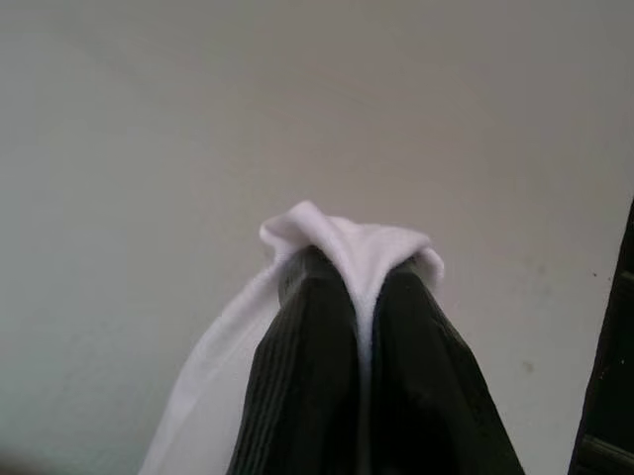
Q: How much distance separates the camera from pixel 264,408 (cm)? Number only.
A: 5.8
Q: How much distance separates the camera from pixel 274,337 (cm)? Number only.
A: 6.5
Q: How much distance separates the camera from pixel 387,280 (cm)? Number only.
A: 7.7
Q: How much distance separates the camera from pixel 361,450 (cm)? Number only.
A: 6.5
